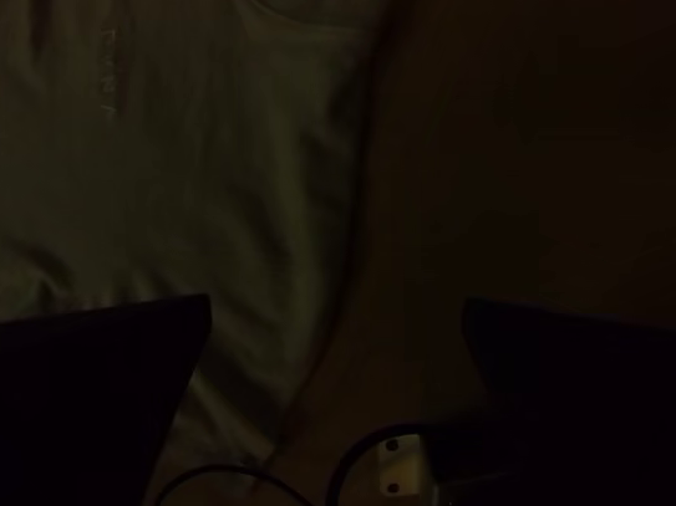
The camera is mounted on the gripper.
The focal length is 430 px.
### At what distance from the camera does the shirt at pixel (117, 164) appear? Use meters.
Approximately 0.223 meters.

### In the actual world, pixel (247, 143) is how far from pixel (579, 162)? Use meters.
Approximately 0.190 meters.

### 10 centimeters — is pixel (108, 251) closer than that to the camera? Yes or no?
No.

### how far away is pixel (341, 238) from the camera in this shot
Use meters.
Approximately 0.225 meters.

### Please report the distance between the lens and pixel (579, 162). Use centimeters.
Approximately 21.8 centimeters.

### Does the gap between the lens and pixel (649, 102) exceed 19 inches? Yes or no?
No.

